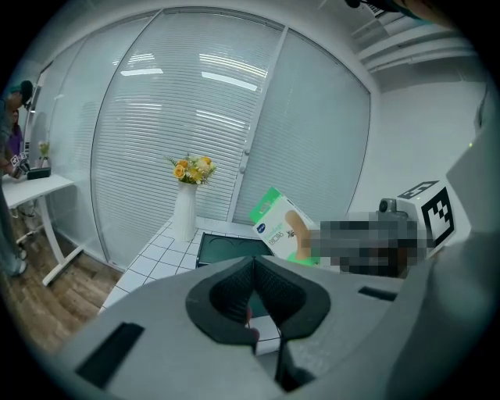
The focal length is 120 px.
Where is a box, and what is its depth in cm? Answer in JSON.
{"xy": [282, 225], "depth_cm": 15.6}
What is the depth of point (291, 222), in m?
0.152
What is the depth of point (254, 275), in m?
0.098
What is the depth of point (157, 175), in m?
0.572
